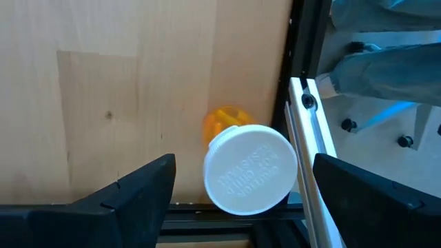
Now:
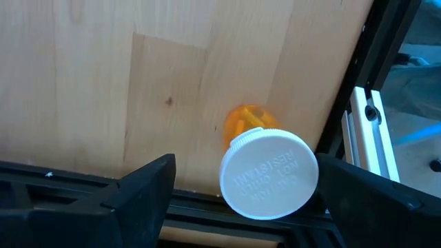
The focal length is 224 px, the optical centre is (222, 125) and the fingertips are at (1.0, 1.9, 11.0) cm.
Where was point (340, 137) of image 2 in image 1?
[286, 127]
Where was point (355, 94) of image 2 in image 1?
[291, 84]
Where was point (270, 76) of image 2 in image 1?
[207, 77]
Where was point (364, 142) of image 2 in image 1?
[303, 129]
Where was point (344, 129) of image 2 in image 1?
[287, 118]
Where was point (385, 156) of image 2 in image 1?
[323, 138]
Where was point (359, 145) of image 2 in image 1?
[299, 132]
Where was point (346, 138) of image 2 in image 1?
[289, 127]
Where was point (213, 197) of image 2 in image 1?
[178, 206]
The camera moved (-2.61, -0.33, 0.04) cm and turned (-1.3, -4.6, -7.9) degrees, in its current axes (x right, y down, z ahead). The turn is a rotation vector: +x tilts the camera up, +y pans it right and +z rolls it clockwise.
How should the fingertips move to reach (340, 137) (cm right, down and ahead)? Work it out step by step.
Match in image 1: (286, 127)
Lens distortion: small
With the camera's turn undone = (286, 127) rotated by (1.3, 4.6, 7.9) degrees = (305, 132)
Shift in x = 305 - 340 = -35 px
Pixels from centre = 305 - 222 = 83 px
Depth = (focal length × move right - pixels from centre × move ahead) / shift = (224 × (-2.61) - 83 × 0.04) / (-35) = (-584.64 - 3.32) / (-35) = -587.96 / (-35) = 16.8 cm
Right of the camera = (x - centre x) × depth / focal length = (340 - 222) × 16.8 / 224 = 8.8 cm
Down from the camera = (y - centre y) × depth / focal length = (137 - 125) × 16.8 / 224 = 0.9 cm
From the fingertips = (right, down, depth) - fingertips = (8.8, 0.9, 16.8) - (1.0, 1.9, 11.0) = (7.8, -1.0, 5.8) cm
Between the fingers? no
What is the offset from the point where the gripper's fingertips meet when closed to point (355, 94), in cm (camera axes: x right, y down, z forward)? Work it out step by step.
Match in image 1: (291, 84)
Lens distortion: small
With the camera's turn undone = (291, 84) rotated by (1.3, 4.6, 7.9) degrees = (317, 89)
Shift in x = 317 - 355 = -38 px
Pixels from centre = 317 - 222 = 95 px
Depth = (focal length × move right - pixels from centre × move ahead) / shift = (224 × (-2.61) - 95 × 0.04) / (-38) = (-584.64 - 3.8) / (-38) = -588.44 / (-38) = 15.5 cm
Right of the camera = (x - centre x) × depth / focal length = (355 - 222) × 15.5 / 224 = 9.2 cm
Down from the camera = (y - centre y) × depth / focal length = (94 - 125) × 15.5 / 224 = -2.1 cm
From the fingertips = (right, down, depth) - fingertips = (9.2, -2.1, 15.5) - (1.0, 1.9, 11.0) = (8.2, -4.0, 4.5) cm
Between the fingers? no
